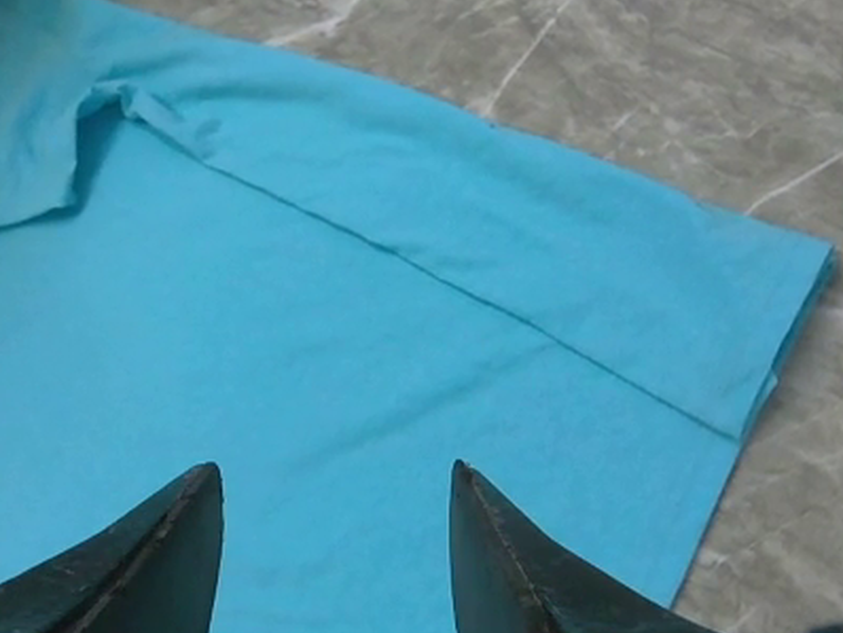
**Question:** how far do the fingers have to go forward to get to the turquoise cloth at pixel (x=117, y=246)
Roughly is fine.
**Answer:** ~0.27 m.

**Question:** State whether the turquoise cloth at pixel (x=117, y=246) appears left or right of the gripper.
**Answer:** Left.

